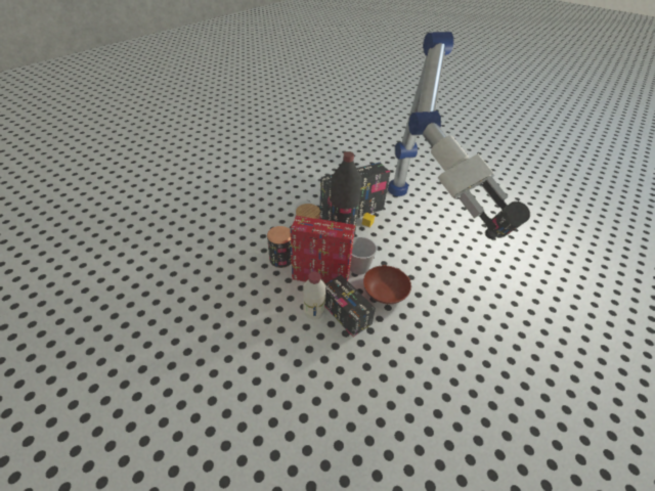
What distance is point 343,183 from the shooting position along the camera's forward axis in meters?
1.05

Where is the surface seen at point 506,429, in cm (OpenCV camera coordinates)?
(39.0, 40.1, 83.0)

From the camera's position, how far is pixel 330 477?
2.462 ft

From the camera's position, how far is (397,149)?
1.31 meters

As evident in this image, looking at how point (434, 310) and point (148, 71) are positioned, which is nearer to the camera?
point (434, 310)

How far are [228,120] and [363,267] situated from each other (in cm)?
111.9

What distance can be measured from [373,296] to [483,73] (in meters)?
2.01

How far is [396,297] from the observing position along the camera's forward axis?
1.07m

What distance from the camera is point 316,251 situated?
3.305ft

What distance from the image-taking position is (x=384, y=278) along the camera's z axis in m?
1.12

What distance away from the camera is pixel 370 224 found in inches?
50.56

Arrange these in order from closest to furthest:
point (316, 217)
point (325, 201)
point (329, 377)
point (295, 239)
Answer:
point (329, 377) → point (295, 239) → point (316, 217) → point (325, 201)

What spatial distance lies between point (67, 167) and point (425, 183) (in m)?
1.40

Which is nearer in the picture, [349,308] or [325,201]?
[349,308]

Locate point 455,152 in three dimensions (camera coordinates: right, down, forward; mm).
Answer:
(305, -220, 901)

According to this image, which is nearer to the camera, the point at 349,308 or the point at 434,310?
the point at 349,308

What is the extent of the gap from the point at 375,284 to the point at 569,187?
97.9 cm

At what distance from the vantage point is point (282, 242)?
1.07 meters

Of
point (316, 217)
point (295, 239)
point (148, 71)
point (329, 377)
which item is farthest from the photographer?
point (148, 71)

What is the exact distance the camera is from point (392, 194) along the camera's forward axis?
4.661 feet

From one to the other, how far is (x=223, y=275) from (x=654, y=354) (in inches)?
46.06

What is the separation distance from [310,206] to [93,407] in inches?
29.06

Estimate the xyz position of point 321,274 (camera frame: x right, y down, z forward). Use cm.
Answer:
(-1.6, 8.2, 106.8)
